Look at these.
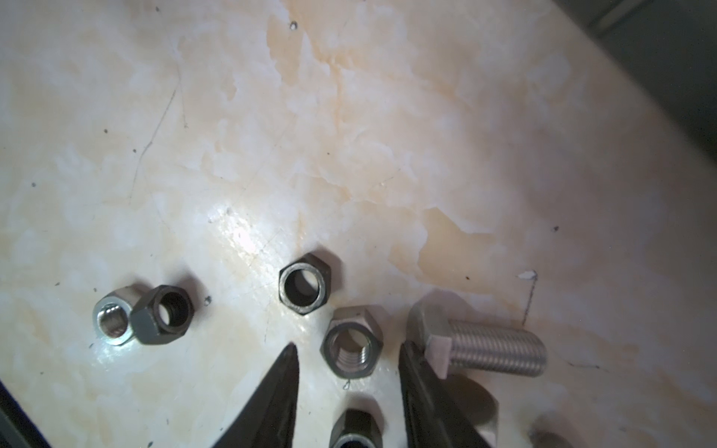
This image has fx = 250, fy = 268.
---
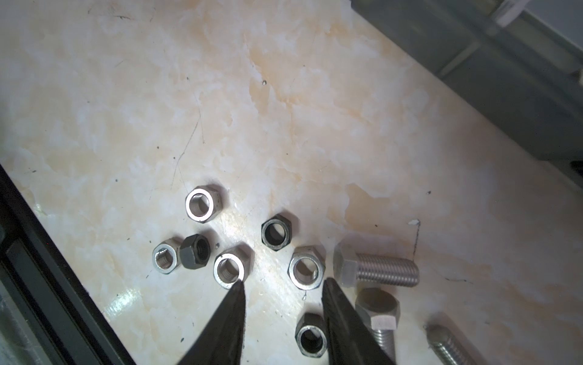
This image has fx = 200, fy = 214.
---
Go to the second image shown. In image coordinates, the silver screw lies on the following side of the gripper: right.
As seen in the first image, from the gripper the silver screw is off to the right.
